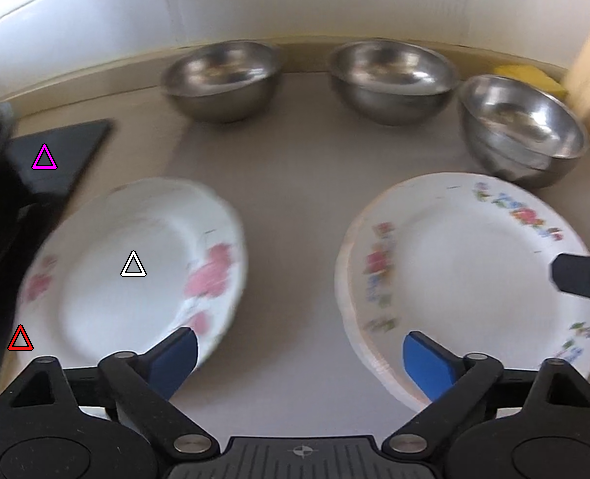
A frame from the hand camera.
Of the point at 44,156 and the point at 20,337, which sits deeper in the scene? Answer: point at 44,156
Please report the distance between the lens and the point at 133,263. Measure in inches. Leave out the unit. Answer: 9.1
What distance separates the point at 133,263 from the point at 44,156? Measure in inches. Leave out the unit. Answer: 9.0
